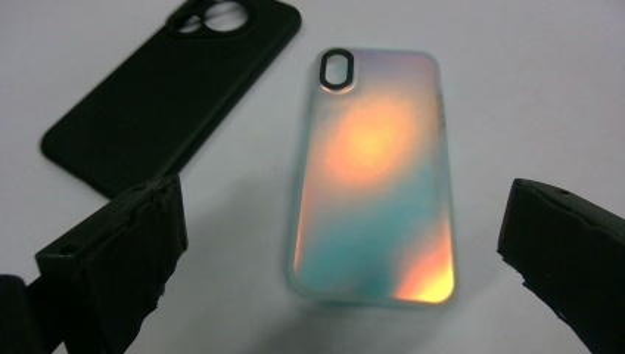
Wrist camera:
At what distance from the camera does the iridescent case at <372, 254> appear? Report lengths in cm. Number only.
15.2
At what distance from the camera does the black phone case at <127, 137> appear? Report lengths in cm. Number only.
17.2
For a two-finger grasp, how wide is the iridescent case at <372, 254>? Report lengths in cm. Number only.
7.8
